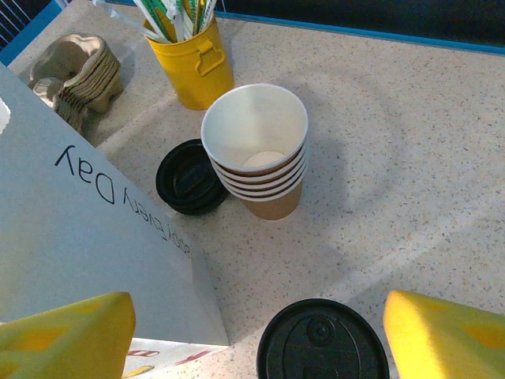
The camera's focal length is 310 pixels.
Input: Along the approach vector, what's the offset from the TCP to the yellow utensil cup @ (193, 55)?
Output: Around 34.4 centimeters forward.
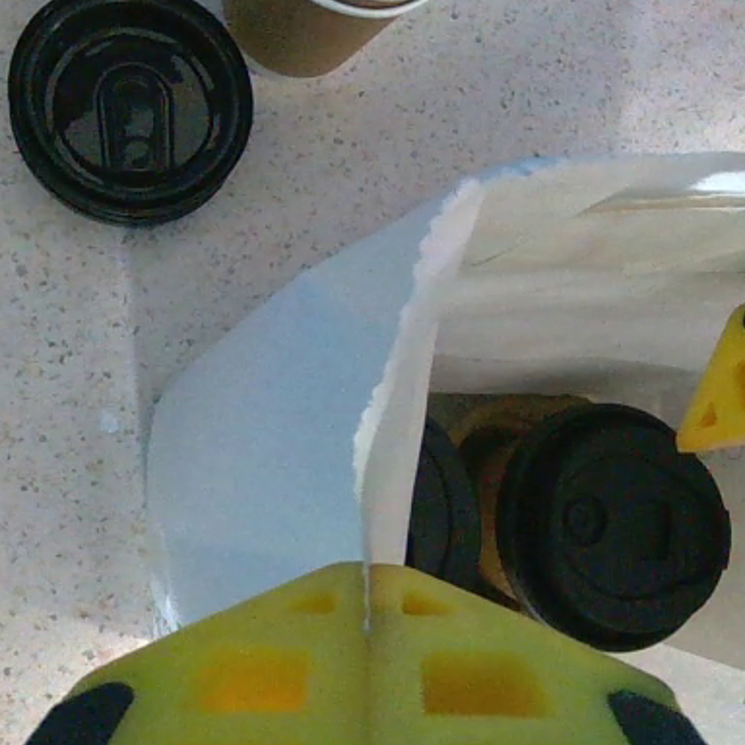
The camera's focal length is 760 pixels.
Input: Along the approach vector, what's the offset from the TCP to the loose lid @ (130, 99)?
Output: Around 24.1 centimeters forward.
